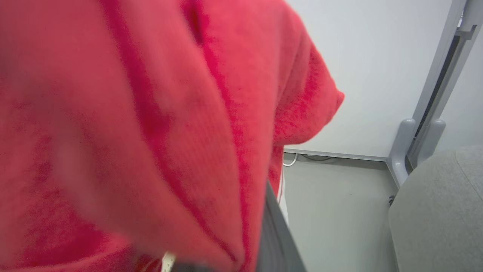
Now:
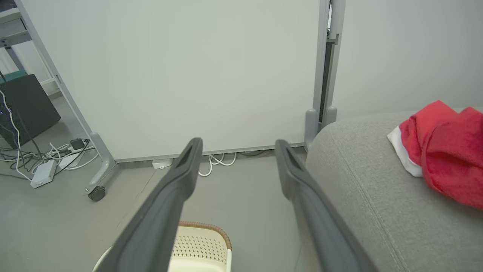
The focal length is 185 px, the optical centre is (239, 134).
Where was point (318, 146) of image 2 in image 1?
[435, 178]
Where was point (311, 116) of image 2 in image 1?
[408, 127]
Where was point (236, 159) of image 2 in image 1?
[296, 160]
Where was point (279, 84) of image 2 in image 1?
[374, 83]
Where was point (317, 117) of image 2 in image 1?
[414, 130]
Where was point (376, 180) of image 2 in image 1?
out of view
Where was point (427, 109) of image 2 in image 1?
out of view
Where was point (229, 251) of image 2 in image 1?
out of view
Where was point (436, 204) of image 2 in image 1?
out of view
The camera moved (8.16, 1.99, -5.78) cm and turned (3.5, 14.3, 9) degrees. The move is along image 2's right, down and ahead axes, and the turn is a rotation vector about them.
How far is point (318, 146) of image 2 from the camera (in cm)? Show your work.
Same point in image 1: (435, 178)
Lens distortion: too large to triangulate
Estimated depth ≈ 43.3 cm
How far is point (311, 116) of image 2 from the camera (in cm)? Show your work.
Same point in image 1: (408, 127)
Lens distortion: too large to triangulate
Estimated depth ≈ 73.9 cm
